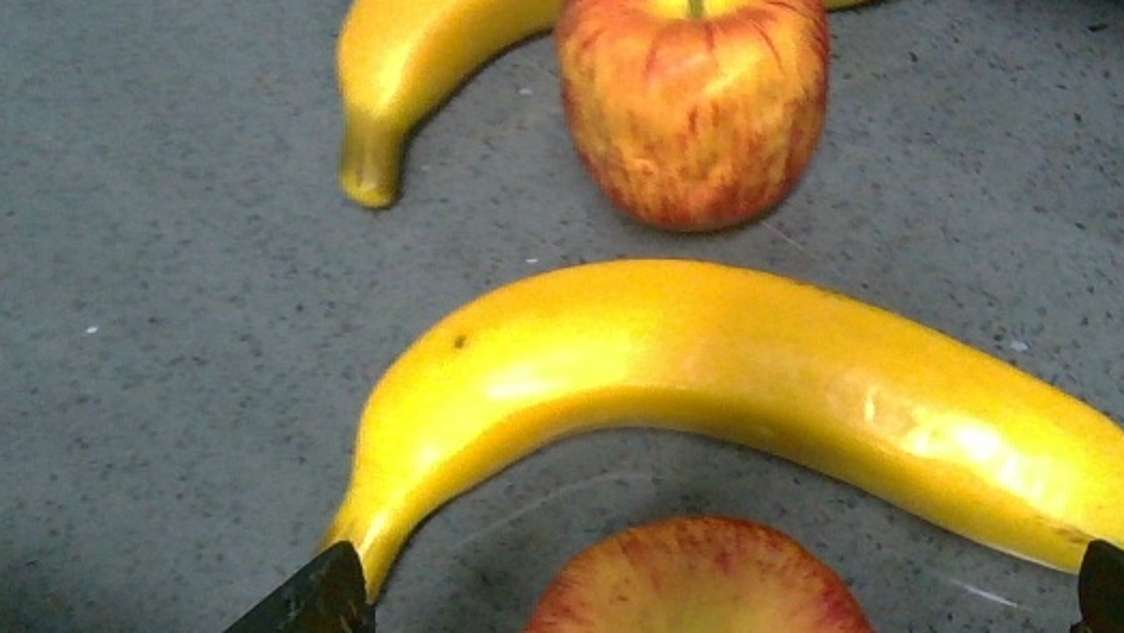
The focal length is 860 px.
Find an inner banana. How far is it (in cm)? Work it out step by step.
Pixel: (816, 378)
Edge pixels: (358, 432), (1102, 414)
Apparent size = sqrt((1102 - 358)**2 + (432 - 414)**2) = 744 px
Real size ~ 16.2 cm
Depth = focal length * real size / apparent size = 860 * 16.2 / 744 = 18.7 cm
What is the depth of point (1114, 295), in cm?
22.2
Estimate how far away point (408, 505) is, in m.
0.196
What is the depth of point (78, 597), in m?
0.216
